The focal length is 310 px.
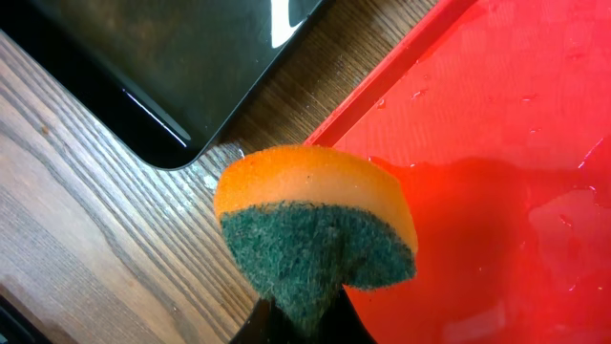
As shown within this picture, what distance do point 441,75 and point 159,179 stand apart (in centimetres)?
18.9

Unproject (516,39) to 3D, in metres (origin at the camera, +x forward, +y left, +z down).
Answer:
(0.161, -0.111, -0.070)

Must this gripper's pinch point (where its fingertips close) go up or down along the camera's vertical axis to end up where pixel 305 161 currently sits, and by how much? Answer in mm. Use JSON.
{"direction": "up", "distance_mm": 36}

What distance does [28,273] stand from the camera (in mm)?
248

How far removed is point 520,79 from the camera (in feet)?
0.54

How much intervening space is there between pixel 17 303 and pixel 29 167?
0.398 feet

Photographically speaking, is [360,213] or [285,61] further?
[285,61]

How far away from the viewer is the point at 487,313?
192mm

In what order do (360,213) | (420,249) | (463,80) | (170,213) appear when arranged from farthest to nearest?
(170,213) → (420,249) → (463,80) → (360,213)

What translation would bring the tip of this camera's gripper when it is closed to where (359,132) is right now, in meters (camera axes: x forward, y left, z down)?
(0.088, -0.032, -0.058)

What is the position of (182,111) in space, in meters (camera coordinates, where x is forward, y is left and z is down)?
(0.195, 0.078, -0.039)

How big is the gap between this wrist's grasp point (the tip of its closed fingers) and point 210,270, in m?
0.15

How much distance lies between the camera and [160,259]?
0.738 ft

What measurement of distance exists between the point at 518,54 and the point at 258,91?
14.5 cm

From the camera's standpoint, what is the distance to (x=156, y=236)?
222 millimetres

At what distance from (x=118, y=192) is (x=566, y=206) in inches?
11.21

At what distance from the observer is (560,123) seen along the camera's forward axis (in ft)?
0.54

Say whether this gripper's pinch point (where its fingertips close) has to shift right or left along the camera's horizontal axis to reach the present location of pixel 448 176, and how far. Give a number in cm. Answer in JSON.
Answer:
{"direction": "right", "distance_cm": 8.4}

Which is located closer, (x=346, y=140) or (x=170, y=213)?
(x=346, y=140)

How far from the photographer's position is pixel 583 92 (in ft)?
0.53

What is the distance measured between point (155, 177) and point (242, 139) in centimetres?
7.0

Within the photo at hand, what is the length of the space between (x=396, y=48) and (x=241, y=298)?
19.0 centimetres

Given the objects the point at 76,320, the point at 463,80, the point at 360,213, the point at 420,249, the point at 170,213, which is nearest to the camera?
the point at 360,213

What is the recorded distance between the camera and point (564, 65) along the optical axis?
160 mm

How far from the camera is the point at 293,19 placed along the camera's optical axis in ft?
0.58

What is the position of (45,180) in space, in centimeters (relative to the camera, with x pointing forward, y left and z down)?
(22.8, 19.4, 0.5)

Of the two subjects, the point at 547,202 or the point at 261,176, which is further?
the point at 547,202
